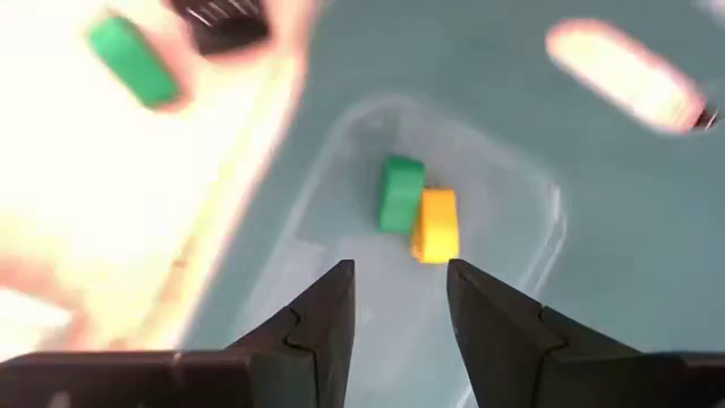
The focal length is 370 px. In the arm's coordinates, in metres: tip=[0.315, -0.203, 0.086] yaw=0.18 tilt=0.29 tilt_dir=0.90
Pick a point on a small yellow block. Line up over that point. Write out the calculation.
Small yellow block: at (436, 224)
Going straight down, the gripper lands at: (348, 217)
Error right in the image ≈ 0.038 m
Error up in the image ≈ -0.001 m
Image right, in the arm's axes = (cos(yaw), sin(yaw)) = (cos(0.18), sin(0.18)) = (0.984, 0.179)
Image up, in the arm's axes = (-sin(yaw), cos(yaw)) = (-0.179, 0.984)
Move = error right × image right + error up × image up = 0.038 × (0.984, 0.179) + (-0.001) × (-0.179, 0.984) = (0.038, 0.006) m
Goal = tip + move = (0.315, -0.203) + (0.038, 0.006) = (0.353, -0.197) m
Distance to move = √(0.038² + 0.006²) = 0.038 m
Lined up before moving (within 0.02 m)? 0.038 ≥ 0.02, so no
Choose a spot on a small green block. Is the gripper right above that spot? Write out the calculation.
Small green block: at (399, 194)
Going straight down, the gripper lands at: (348, 217)
Error right in the image ≈ 0.021 m
Error up in the image ≈ 0.014 m
Image right, in the arm's axes = (cos(yaw), sin(yaw)) = (cos(0.18), sin(0.18)) = (0.984, 0.179)
Image up, in the arm's axes = (-sin(yaw), cos(yaw)) = (-0.179, 0.984)
Move = error right × image right + error up × image up = 0.021 × (0.984, 0.179) + 0.014 × (-0.179, 0.984) = (0.018, 0.018) m
Goal = tip + move = (0.315, -0.203) + (0.018, 0.018) = (0.333, -0.185) m
Distance to move = √(0.018² + 0.018²) = 0.025 m
Lined up (within 0.02 m)? 0.025 ≥ 0.02, so no
